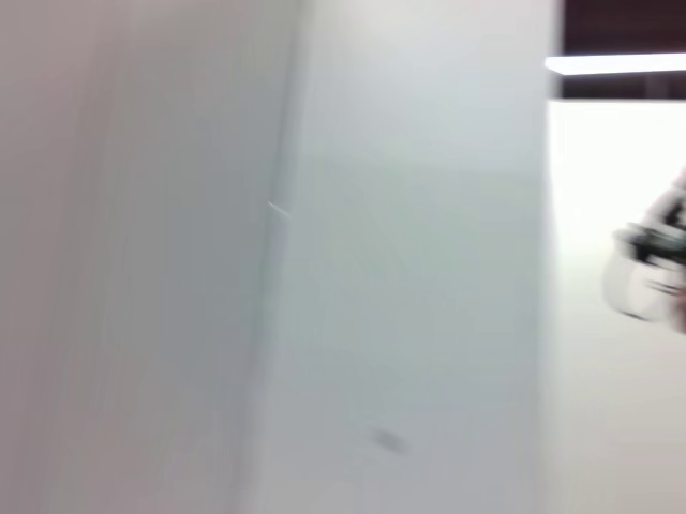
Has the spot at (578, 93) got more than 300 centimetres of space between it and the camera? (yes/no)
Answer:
No.
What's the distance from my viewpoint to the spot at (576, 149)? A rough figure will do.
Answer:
114 centimetres.
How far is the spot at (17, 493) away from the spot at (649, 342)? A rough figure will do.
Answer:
91 centimetres.
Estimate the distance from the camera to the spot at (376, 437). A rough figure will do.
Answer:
70 centimetres.
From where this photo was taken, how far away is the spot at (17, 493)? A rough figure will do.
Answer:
53 centimetres.
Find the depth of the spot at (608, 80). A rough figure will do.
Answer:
176 centimetres.
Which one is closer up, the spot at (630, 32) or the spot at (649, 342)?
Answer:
The spot at (649, 342).
